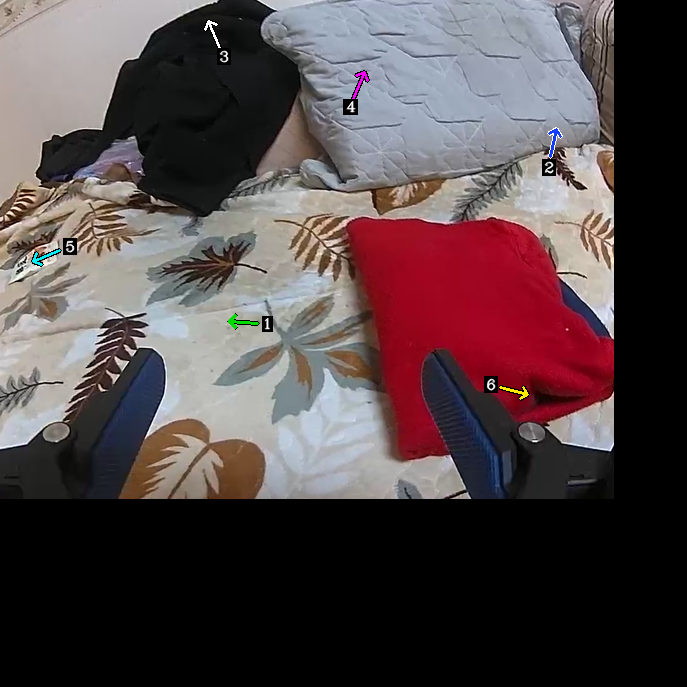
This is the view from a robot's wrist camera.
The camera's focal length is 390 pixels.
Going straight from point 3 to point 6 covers 84.6 centimetres.
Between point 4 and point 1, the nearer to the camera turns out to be point 1.
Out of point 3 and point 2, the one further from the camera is point 3.
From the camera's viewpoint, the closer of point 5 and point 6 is point 6.
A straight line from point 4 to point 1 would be 42.1 centimetres long.
